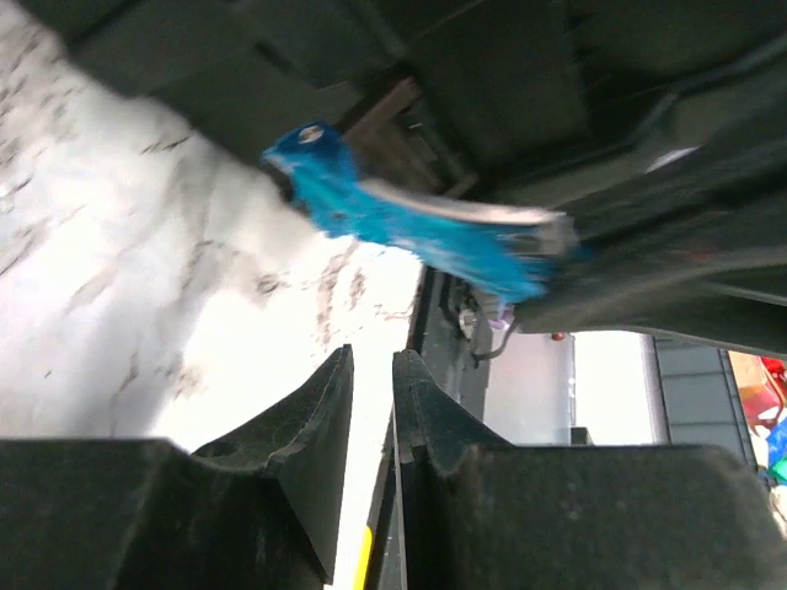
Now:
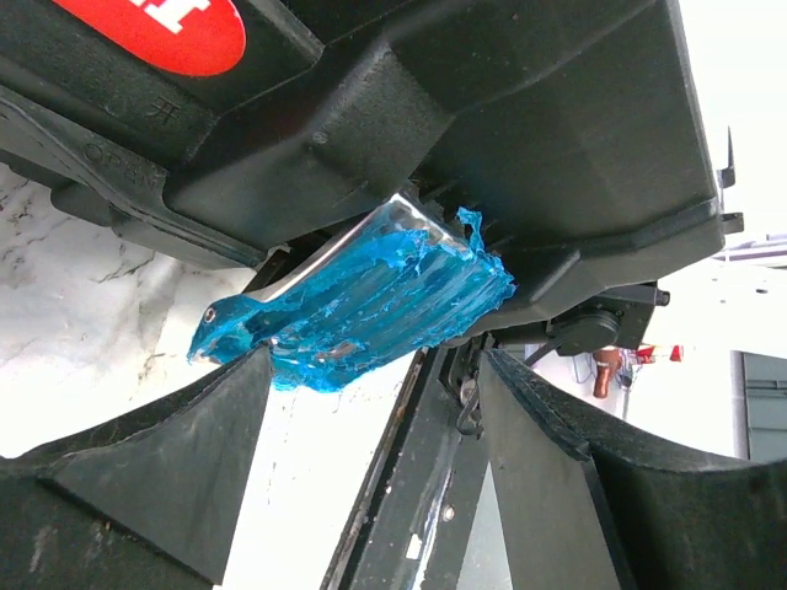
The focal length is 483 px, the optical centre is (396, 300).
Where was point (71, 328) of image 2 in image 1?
[119, 199]
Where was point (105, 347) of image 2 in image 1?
[154, 225]
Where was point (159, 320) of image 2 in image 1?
[202, 205]
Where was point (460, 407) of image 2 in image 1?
[460, 334]
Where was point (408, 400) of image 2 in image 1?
[415, 326]
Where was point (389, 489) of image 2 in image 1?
hidden
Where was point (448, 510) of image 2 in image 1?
hidden
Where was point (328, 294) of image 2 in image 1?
moved
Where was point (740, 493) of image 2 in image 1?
on the gripper
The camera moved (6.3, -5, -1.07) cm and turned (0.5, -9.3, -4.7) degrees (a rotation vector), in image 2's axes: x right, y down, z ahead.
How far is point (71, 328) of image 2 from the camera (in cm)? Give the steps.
In image 1: (119, 199)
Lens distortion: small
With the camera's turn undone = (119, 199) rotated by (-0.5, 9.3, 4.7) degrees = (223, 193)
Disparity in x = 223 - 71 = 152 px
Pixels from centre = 223 - 396 = -173 px
Depth = (focal length * move right - pixels from centre * move ahead) / disparity = (483 * 6.3 - (-173) * (-1.07)) / 152 = (3042.9 - 185.11) / 152 = 2857.79 / 152 = 18.8 cm
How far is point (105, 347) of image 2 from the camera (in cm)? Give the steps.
In image 1: (154, 225)
Lens distortion: small
With the camera's turn undone = (154, 225) rotated by (-0.5, 9.3, 4.7) degrees = (252, 219)
Disparity in x = 252 - 105 = 147 px
Pixels from centre = 252 - 396 = -144 px
Depth = (focal length * move right - pixels from centre * move ahead) / disparity = (483 * 6.3 - (-144) * (-1.07)) / 147 = (3042.9 - 154.08) / 147 = 2888.82 / 147 = 19.7 cm
